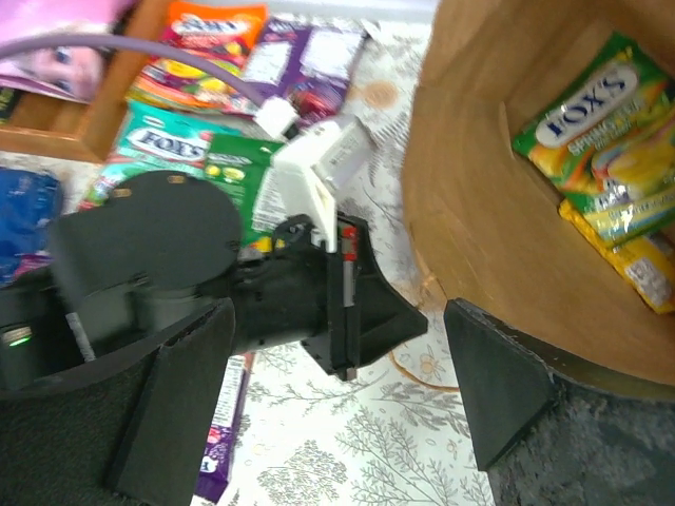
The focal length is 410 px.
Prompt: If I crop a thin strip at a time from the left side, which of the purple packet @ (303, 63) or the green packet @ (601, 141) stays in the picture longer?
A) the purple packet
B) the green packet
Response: B

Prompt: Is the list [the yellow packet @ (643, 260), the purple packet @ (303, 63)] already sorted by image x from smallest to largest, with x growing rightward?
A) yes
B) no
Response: B

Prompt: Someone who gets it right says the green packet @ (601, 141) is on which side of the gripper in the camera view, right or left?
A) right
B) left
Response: A

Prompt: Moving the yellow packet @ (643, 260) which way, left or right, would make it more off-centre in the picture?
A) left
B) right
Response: B

